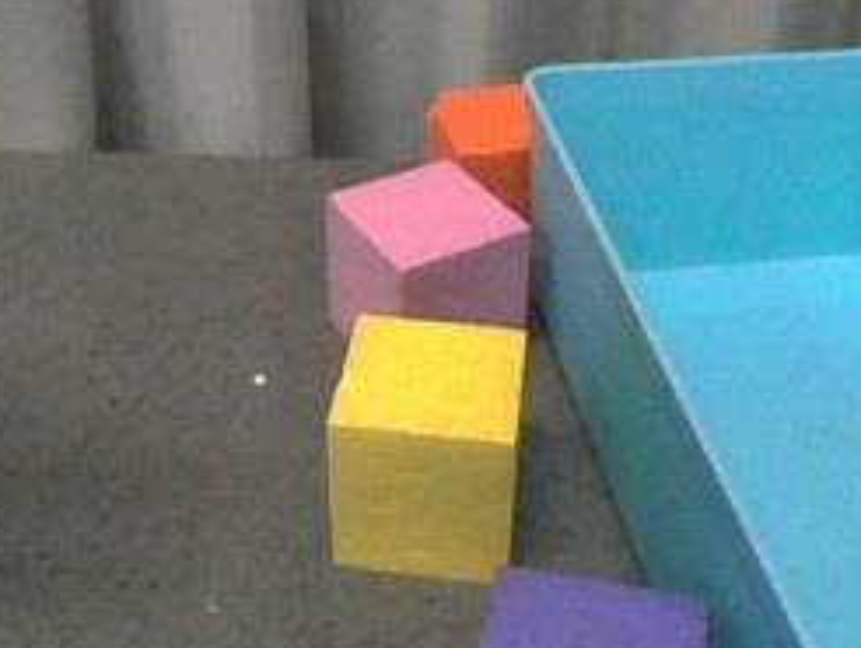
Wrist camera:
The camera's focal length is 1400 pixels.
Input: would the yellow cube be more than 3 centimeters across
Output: Yes.
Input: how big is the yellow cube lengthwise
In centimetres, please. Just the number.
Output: 8.2
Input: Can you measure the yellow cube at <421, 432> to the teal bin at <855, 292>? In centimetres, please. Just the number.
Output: 26.5
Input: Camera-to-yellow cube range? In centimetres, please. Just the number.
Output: 43.2
